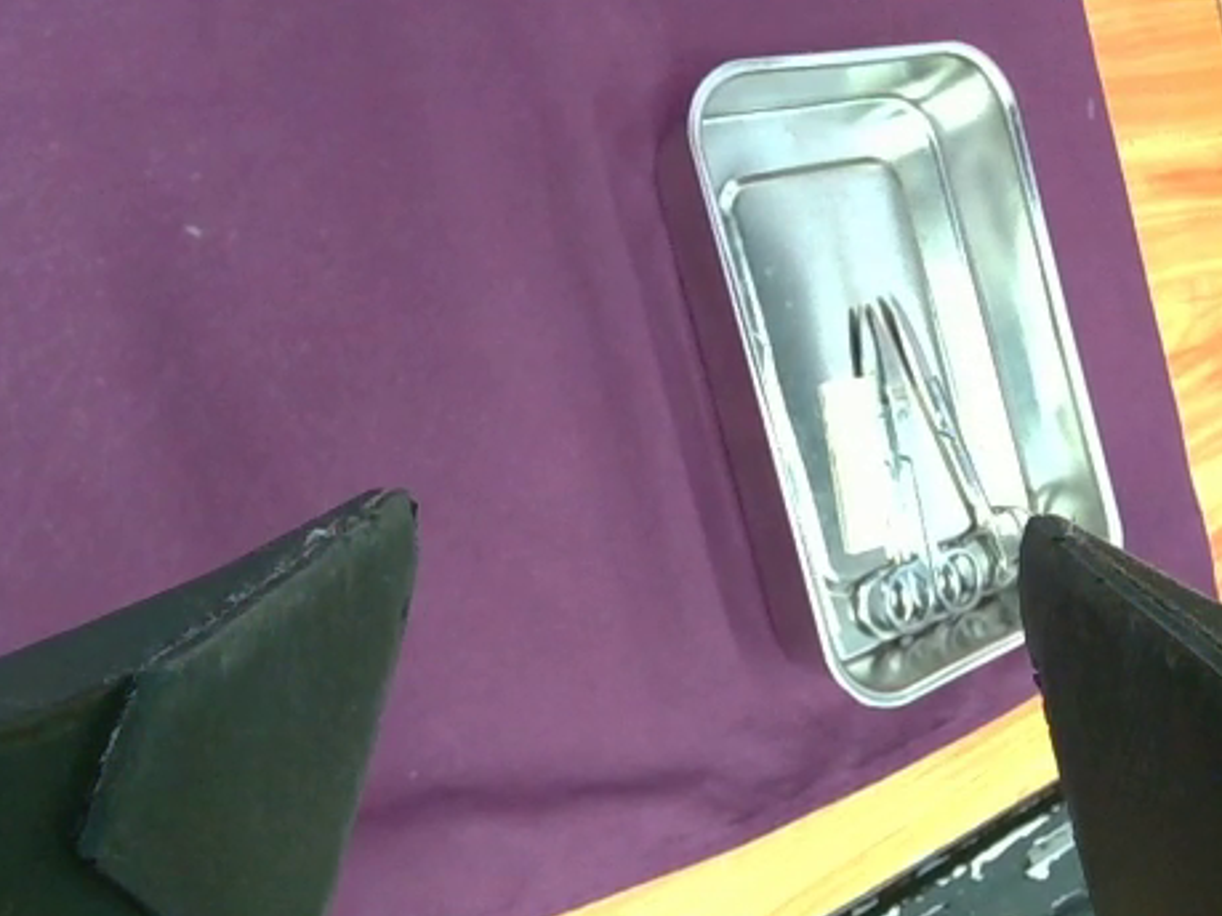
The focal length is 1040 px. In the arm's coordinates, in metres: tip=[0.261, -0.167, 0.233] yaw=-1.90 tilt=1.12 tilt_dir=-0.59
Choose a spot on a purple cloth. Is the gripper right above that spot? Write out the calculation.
Purple cloth: at (270, 67)
Spot straight below the gripper: (402, 548)
Offset right in the image ≈ -0.056 m
Offset up in the image ≈ 0.151 m
Image right, in the arm's axes = (cos(yaw), sin(yaw)) = (cos(-1.90), sin(-1.90)) = (-0.323, -0.946)
Image up, in the arm's axes = (-sin(yaw), cos(yaw)) = (0.946, -0.323)
Move = offset right * image right + offset up * image up = -0.056 * (-0.323, -0.946) + 0.151 * (0.946, -0.323) = (0.161, 0.004) m
Target = tip + move = (0.261, -0.167) + (0.161, 0.004) = (0.422, -0.163) m
Distance to move = sqrt(0.161^2 + 0.004^2) = 0.161 m
Lined up (within 0.02 m)? 0.161 >= 0.02, so no
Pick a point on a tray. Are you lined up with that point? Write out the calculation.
Tray: at (874, 246)
Spot straight below the gripper: (402, 548)
Offset right in the image ≈ 0.188 m
Offset up in the image ≈ 0.135 m
Image right, in the arm's axes = (cos(yaw), sin(yaw)) = (cos(-1.90), sin(-1.90)) = (-0.323, -0.946)
Image up, in the arm's axes = (-sin(yaw), cos(yaw)) = (0.946, -0.323)
Move = offset right * image right + offset up * image up = 0.188 * (-0.323, -0.946) + 0.135 * (0.946, -0.323) = (0.067, -0.221) m
Target = tip + move = (0.261, -0.167) + (0.067, -0.221) = (0.328, -0.388) m
Distance to move = sqrt(0.067^2 + (-0.221)^2) = 0.231 m
Lined up (within 0.02 m)? 0.231 >= 0.02, so no
